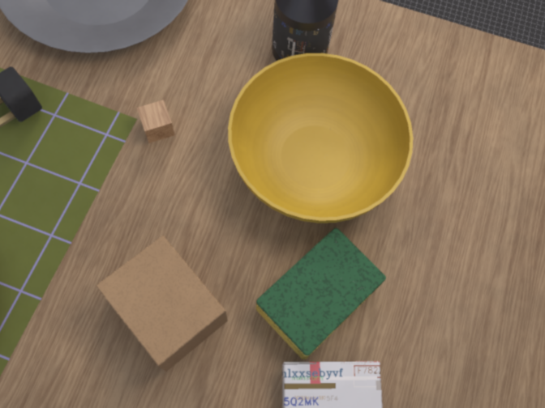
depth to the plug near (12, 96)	60 cm
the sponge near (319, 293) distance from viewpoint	56 cm
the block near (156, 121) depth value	62 cm
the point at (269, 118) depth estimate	64 cm
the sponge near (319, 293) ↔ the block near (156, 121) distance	23 cm
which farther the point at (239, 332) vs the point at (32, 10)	the point at (32, 10)
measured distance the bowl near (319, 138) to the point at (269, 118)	6 cm
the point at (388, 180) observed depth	60 cm
